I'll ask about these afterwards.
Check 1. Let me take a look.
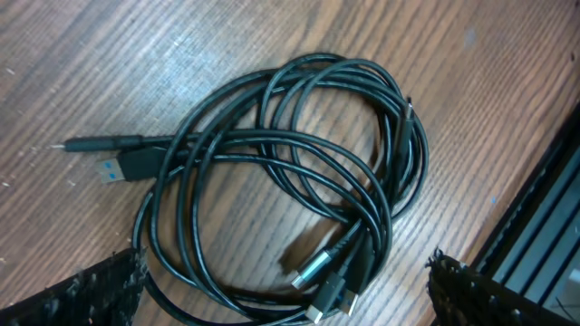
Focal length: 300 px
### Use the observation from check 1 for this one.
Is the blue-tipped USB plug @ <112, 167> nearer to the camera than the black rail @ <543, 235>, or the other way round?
The blue-tipped USB plug

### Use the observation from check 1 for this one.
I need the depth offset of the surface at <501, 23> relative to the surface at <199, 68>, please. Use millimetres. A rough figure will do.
Approximately 44 mm

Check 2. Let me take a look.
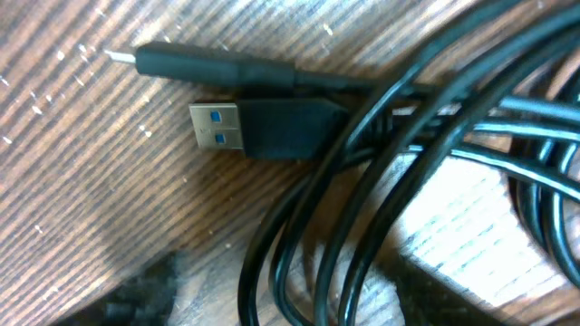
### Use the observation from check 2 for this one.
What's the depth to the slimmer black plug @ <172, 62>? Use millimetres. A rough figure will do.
Approximately 65 mm

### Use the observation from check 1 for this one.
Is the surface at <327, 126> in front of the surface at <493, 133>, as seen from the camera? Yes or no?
Yes

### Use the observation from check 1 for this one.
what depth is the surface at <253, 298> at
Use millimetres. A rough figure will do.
Approximately 182 mm

